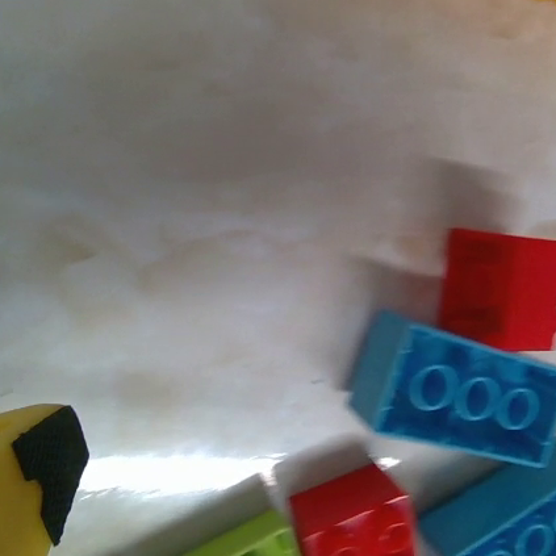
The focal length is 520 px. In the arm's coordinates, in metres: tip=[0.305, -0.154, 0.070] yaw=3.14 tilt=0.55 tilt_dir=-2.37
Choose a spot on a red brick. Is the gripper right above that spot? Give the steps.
Red brick: at (504, 287)
Where the gripper would land: (253, 349)
Offset right in the picture ≈ 0.063 m
Offset up in the picture ≈ 0.018 m
Picture right, in the arm's axes = (cos(yaw), sin(yaw)) = (cos(3.14), sin(3.14)) = (-1.000, 0.002)
Picture up, in the arm's axes = (-sin(yaw), cos(yaw)) = (-0.002, -1.000)
Move = offset right × picture right + offset up × picture up = 0.063 × (-1.000, 0.002) + 0.018 × (-0.002, -1.000) = (-0.063, -0.018) m
Target = tip + move = (0.305, -0.154) + (-0.063, -0.018) = (0.242, -0.172) m
Length of the move = √((-0.063)² + (-0.018)²) = 0.066 m
Lined up (within 0.02 m)? 0.066 ≥ 0.02, so no
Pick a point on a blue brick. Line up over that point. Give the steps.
Blue brick: at (464, 393)
Where the gripper would land: (253, 349)
Offset right in the picture ≈ 0.056 m
Offset up in the picture ≈ -0.013 m
Picture right, in the arm's axes = (cos(yaw), sin(yaw)) = (cos(3.14), sin(3.14)) = (-1.000, 0.002)
Picture up, in the arm's axes = (-sin(yaw), cos(yaw)) = (-0.002, -1.000)
Move = offset right × picture right + offset up × picture up = 0.056 × (-1.000, 0.002) + (-0.013) × (-0.002, -1.000) = (-0.056, 0.013) m
Target = tip + move = (0.305, -0.154) + (-0.056, 0.013) = (0.249, -0.141) m
Length of the move = √((-0.056)² + 0.013²) = 0.057 m
Lined up to begin with (within 0.02 m)? 0.057 ≥ 0.02, so no
